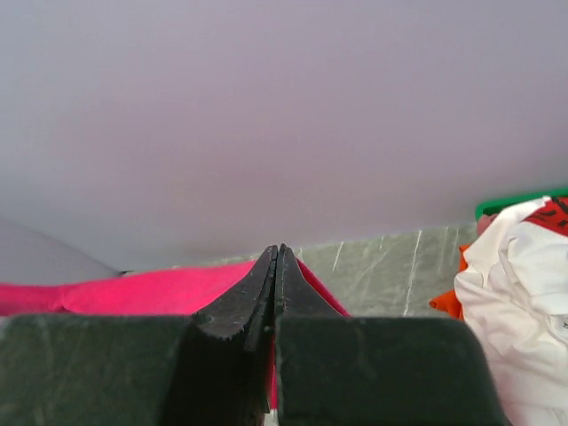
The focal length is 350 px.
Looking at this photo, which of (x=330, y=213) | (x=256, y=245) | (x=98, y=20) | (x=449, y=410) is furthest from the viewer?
(x=256, y=245)

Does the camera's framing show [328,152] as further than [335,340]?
Yes

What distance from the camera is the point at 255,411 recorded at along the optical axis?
0.249 feet

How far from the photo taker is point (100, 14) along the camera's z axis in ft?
1.132

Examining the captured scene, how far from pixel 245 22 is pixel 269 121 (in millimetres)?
131

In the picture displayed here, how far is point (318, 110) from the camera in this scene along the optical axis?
42.8 centimetres

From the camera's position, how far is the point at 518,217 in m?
0.450

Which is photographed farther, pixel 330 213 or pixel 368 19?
pixel 330 213

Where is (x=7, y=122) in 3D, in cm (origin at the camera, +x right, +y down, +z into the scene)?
(-40.6, -12.6, 49.3)

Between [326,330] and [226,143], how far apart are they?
48.1cm

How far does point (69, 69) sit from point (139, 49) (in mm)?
101

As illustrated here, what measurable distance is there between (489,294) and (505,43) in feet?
0.957

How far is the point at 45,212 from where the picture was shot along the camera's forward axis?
2.359ft

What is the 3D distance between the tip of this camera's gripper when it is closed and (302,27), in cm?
27.5

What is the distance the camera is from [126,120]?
46.8 centimetres

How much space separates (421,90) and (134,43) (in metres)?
0.317

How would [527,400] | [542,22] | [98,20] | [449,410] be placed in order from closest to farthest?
[449,410] → [542,22] → [98,20] → [527,400]

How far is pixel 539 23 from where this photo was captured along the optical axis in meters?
0.317

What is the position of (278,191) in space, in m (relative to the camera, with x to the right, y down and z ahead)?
(-0.022, -0.033, 0.583)

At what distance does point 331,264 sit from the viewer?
686 millimetres

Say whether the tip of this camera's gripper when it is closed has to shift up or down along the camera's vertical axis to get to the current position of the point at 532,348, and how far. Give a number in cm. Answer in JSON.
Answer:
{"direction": "down", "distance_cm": 13.8}

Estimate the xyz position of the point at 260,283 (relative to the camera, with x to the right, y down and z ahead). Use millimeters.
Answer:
(-9, 21, 101)

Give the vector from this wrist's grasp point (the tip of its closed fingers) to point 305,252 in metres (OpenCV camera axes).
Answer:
(0.035, 0.067, 0.579)

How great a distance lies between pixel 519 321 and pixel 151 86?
52.1 cm

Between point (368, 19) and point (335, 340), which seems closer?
point (335, 340)

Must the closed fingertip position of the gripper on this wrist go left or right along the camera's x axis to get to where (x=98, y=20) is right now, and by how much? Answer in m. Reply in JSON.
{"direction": "left", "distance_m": 0.192}

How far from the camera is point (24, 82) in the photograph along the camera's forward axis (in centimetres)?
42.8
